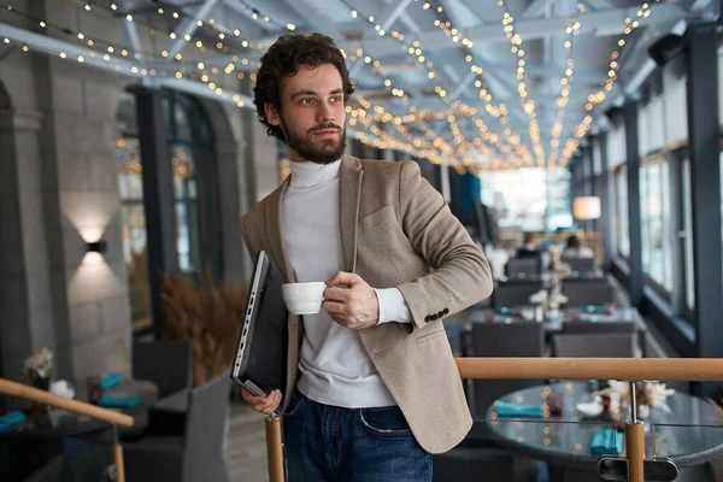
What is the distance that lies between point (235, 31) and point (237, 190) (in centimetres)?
432

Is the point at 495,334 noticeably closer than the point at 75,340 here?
Yes

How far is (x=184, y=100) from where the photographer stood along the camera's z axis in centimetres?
921

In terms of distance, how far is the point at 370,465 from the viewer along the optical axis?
1.49 metres

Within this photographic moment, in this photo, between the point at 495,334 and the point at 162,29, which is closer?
the point at 495,334

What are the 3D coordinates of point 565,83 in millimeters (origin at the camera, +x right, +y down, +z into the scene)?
(2540, -1955, 8945)

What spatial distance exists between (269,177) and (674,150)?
5.33 metres

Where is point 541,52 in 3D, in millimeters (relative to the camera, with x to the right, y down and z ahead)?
(2520, -2638, 10062)

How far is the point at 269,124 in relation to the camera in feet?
5.46

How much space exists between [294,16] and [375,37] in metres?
1.37

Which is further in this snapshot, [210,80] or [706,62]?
[210,80]

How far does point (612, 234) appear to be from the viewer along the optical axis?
16547mm

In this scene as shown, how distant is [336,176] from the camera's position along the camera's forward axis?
160cm

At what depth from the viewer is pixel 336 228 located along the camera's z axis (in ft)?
5.05

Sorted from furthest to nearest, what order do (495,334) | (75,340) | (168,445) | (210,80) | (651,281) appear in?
(651,281) → (210,80) → (75,340) → (495,334) → (168,445)

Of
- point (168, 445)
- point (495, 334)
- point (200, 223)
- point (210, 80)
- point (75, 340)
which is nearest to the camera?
point (168, 445)

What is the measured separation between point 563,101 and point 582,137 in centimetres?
1060

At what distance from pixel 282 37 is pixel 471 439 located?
1.13 m

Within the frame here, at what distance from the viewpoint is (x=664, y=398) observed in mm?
3297

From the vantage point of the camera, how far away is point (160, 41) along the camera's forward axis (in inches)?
307

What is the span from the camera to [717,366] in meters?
1.68

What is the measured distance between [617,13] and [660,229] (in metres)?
5.98

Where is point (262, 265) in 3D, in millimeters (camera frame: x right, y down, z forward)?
(-193, 48, 1399)
